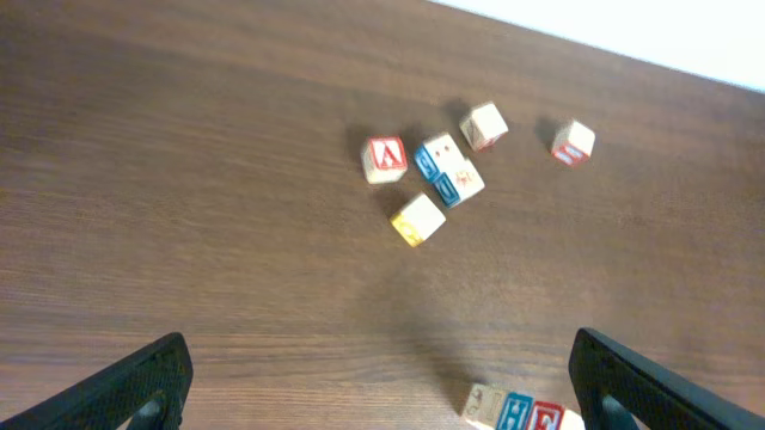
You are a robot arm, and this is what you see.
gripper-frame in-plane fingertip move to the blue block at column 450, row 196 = 6.4 cm to the right; 7.6 cm down.
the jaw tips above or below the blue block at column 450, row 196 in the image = Below.
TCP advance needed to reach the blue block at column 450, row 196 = 27.3 cm.
